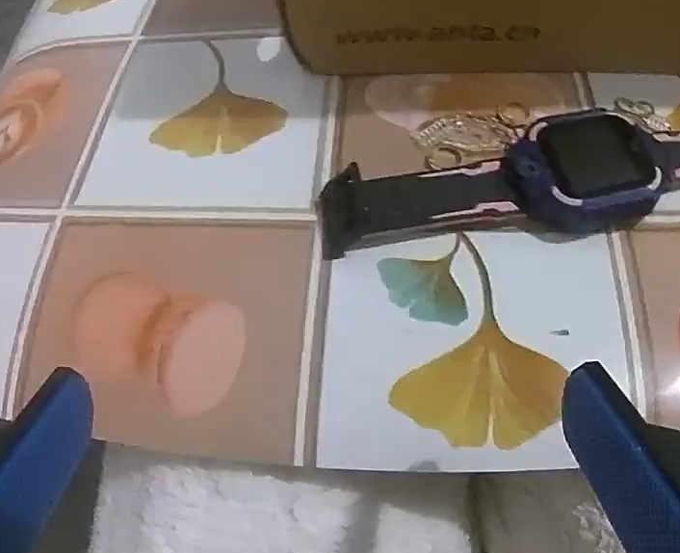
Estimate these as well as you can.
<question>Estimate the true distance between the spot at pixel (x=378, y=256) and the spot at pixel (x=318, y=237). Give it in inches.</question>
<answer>0.8 inches</answer>
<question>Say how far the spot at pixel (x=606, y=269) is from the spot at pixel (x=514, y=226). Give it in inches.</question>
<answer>1.3 inches</answer>
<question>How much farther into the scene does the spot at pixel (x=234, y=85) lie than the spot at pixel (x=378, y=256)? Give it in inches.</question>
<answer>1.7 inches</answer>
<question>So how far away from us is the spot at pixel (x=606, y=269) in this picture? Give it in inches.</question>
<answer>7.0 inches</answer>
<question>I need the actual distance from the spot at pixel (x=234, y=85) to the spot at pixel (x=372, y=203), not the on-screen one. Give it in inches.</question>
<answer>3.5 inches</answer>
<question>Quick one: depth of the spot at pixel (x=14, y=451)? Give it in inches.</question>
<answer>3.1 inches</answer>
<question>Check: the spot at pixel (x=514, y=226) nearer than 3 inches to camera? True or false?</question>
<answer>false</answer>
